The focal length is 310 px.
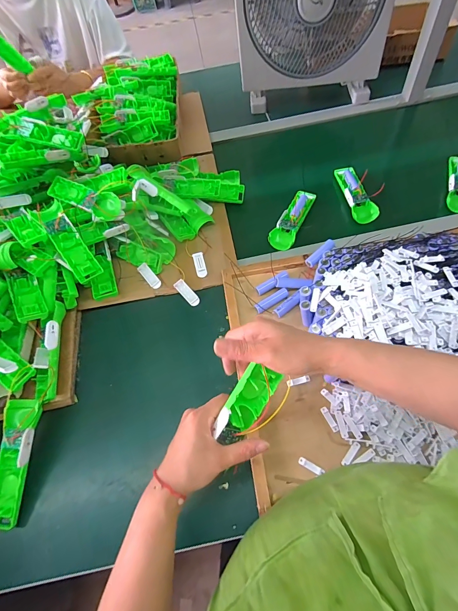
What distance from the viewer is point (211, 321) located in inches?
22.68

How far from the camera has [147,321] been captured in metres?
0.582

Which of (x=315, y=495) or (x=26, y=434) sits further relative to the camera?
(x=26, y=434)

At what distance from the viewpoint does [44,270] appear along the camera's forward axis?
21.83 inches

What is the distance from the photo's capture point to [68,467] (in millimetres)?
495

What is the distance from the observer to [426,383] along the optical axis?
11.60 inches

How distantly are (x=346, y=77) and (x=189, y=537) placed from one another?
1.092m

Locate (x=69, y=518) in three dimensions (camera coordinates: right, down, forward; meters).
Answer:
(-0.222, 0.298, 0.455)

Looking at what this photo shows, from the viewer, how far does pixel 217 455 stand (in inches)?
13.28

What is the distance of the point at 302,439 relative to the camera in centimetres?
45.9

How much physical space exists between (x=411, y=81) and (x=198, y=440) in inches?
39.74

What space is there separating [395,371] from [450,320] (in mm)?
197

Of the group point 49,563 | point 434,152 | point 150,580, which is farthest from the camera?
point 434,152

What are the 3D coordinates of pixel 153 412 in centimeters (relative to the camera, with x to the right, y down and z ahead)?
(-12.3, 17.6, 52.4)

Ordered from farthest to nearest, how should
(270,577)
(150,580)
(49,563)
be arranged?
1. (49,563)
2. (150,580)
3. (270,577)

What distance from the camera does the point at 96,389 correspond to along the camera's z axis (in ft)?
1.770

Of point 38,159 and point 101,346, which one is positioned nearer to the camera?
point 101,346

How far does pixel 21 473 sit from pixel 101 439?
107 mm

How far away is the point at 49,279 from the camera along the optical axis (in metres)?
0.562

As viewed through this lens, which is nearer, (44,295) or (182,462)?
(182,462)

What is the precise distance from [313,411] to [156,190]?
492 millimetres

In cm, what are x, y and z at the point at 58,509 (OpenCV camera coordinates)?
(-24.4, 29.1, 46.5)

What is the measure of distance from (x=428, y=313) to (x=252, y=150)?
80.6 cm
